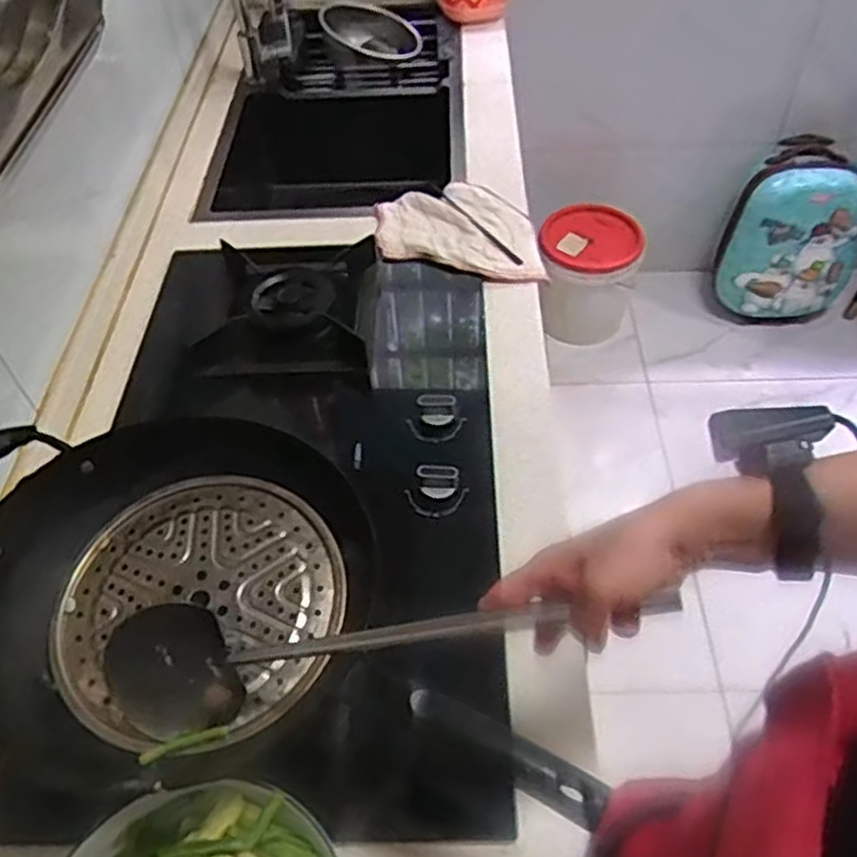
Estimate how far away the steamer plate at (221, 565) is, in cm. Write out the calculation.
Opposite edges: (53, 618), (345, 618)
Real span: about 24.6 cm
Span in the image = 345 - 53 = 292 px
Focal length: about 760 px
Distance = focal length * real span / span in the image = 760 * 24.6 / 292 = 64.0 cm
